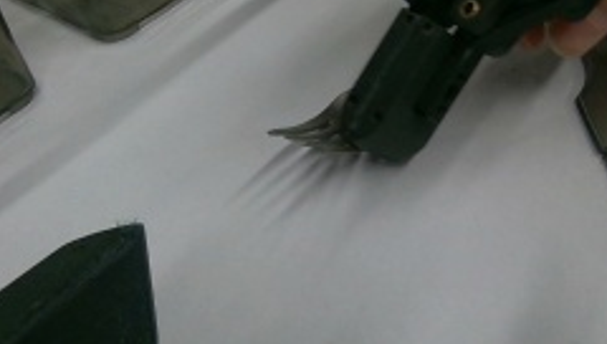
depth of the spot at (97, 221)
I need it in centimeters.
16.6
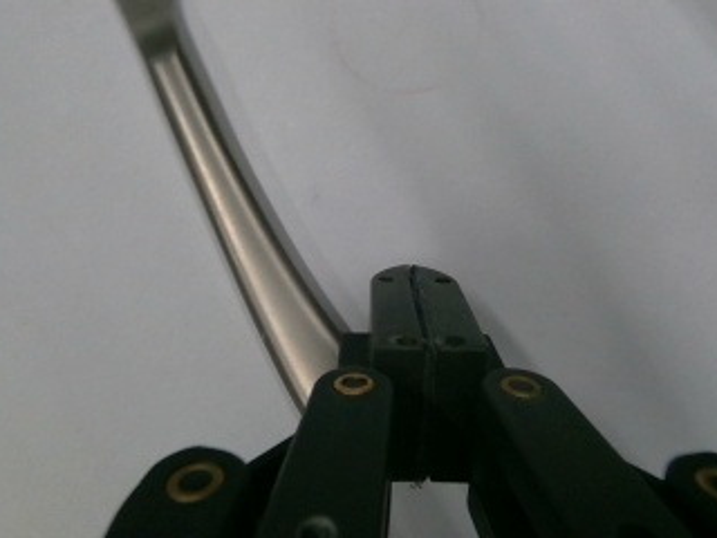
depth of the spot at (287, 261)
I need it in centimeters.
11.5
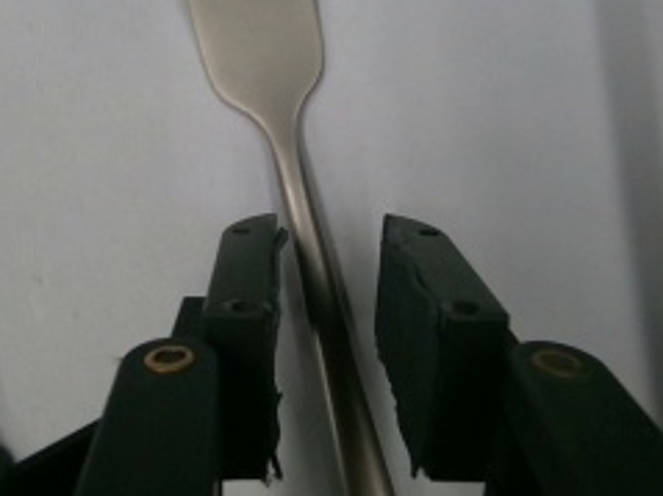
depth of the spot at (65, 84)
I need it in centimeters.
11.2
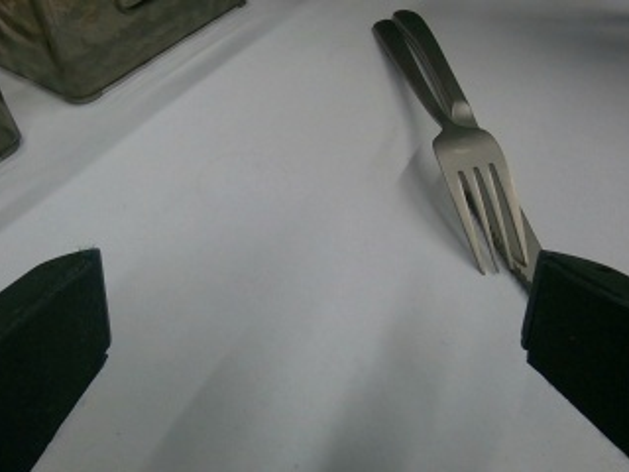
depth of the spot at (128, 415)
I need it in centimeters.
11.7
